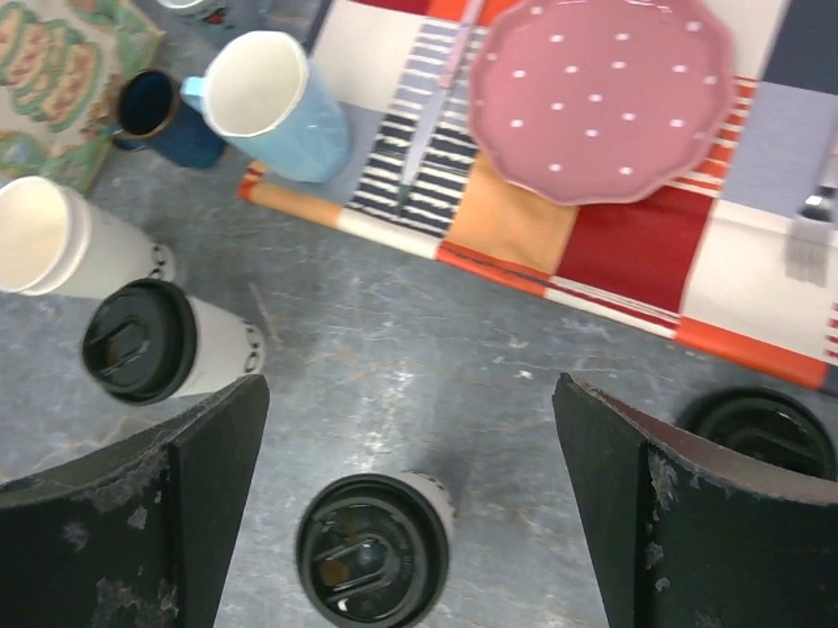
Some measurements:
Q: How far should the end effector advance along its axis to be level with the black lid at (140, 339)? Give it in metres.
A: 0.127
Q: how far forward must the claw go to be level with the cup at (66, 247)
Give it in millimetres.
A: 195
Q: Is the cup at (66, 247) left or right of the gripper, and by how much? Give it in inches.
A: 9.8 left
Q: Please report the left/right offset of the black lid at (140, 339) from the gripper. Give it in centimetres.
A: 18.0 left
